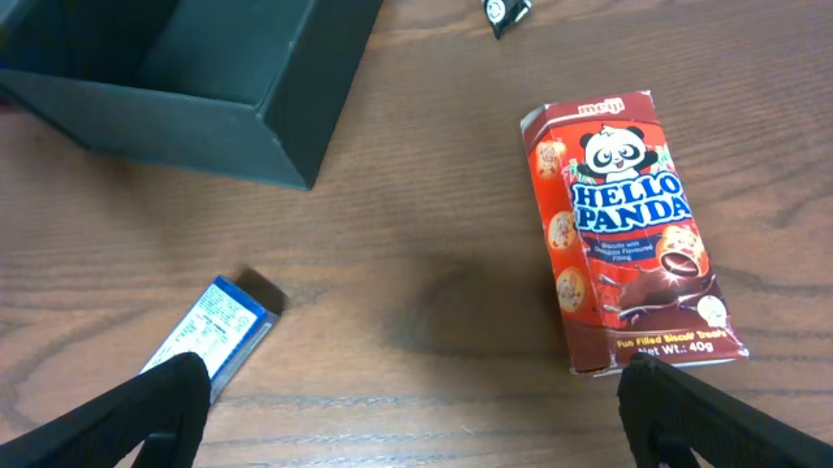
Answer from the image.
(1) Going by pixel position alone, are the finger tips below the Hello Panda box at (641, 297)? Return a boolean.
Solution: True
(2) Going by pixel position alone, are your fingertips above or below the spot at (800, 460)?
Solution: Above
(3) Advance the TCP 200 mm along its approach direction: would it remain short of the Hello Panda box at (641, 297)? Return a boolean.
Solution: False
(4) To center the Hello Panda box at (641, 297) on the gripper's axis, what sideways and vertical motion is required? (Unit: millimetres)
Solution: right: 102; down: 34
